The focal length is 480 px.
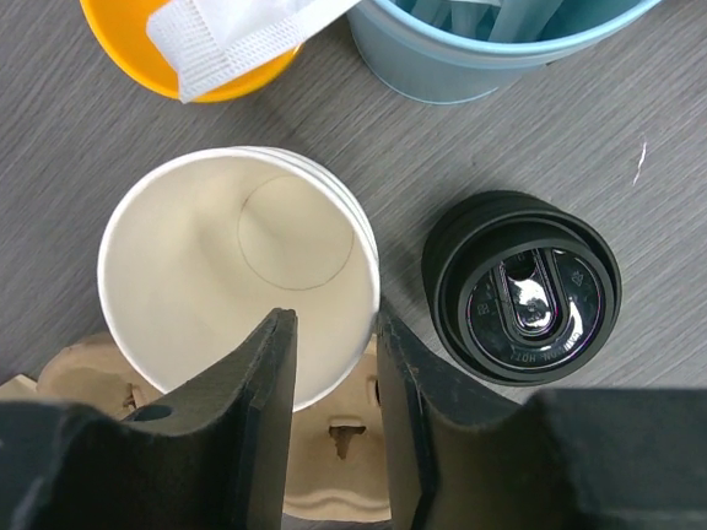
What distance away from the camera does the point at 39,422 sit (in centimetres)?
3.3

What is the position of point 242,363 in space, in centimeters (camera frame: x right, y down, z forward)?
(-2.3, 2.0, 9.8)

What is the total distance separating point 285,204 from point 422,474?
176 mm

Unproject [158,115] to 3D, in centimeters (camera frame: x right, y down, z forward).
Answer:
(-11.4, -8.8, 27.9)

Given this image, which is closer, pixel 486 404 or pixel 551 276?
pixel 486 404

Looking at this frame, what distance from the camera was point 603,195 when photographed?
0.888 ft

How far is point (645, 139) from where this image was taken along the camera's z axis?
0.261 meters

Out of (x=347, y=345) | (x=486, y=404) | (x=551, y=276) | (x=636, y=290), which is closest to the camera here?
(x=486, y=404)

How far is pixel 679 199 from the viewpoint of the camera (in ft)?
0.878

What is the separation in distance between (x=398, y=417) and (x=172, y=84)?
0.650ft

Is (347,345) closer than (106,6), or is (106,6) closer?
(347,345)

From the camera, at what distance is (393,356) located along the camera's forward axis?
10.4 cm

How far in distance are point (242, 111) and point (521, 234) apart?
169mm

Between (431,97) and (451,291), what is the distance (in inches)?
3.97

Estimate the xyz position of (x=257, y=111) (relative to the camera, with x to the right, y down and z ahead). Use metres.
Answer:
(-0.055, -0.088, 0.274)

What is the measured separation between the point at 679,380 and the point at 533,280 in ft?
0.507

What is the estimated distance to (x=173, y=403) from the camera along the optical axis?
7.8 cm

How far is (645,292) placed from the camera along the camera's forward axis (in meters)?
0.282

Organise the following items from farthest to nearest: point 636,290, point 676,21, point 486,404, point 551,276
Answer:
1. point 636,290
2. point 676,21
3. point 551,276
4. point 486,404

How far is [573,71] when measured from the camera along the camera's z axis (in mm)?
256

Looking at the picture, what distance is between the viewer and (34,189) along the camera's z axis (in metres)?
0.296

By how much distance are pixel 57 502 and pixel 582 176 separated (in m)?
0.287
